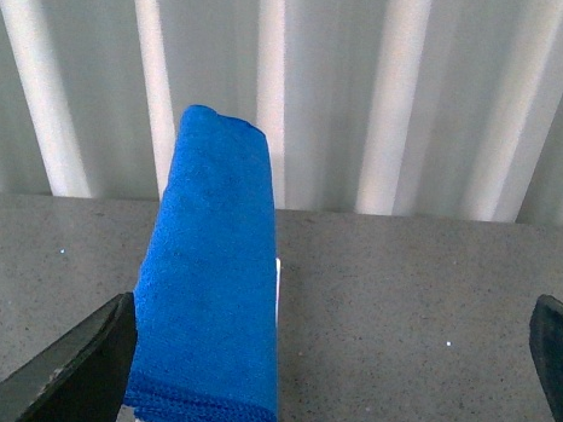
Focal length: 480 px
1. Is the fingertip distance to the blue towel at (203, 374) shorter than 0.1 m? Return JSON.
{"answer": false}
